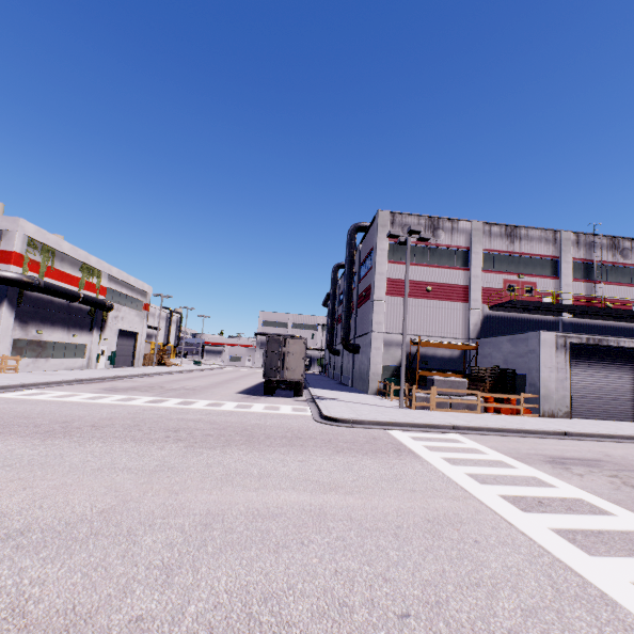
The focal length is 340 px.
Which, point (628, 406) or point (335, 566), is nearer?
point (335, 566)

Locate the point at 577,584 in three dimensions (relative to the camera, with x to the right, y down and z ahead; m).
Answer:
(3.15, 3.23, 3.95)

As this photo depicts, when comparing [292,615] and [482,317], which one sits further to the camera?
[482,317]

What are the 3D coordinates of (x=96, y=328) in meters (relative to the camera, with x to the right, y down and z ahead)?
(-22.32, 1.21, 35.28)

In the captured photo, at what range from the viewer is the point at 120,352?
4132cm

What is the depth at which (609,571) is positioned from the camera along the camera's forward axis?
168 inches

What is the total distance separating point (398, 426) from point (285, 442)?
18.5 ft

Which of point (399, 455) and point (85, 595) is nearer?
point (85, 595)

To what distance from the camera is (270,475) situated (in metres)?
7.16

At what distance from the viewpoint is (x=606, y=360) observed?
1989cm

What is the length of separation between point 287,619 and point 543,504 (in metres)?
5.81

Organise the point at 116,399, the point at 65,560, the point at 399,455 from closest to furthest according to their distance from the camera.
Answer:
the point at 65,560
the point at 399,455
the point at 116,399

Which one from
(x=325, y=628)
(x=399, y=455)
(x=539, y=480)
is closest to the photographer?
(x=325, y=628)

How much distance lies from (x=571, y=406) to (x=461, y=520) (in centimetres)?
1825

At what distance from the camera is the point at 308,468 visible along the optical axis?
308 inches

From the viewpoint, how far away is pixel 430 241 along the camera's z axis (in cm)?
2828

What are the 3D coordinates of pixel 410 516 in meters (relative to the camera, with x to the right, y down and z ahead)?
(1.57, 3.34, 5.58)

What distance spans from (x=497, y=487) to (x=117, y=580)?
7.18m

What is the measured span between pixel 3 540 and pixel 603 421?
25403 mm

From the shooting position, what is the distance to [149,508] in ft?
17.4

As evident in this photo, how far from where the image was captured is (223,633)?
2.97 metres

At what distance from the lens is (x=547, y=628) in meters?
3.22

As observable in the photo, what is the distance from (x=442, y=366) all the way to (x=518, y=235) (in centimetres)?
1319
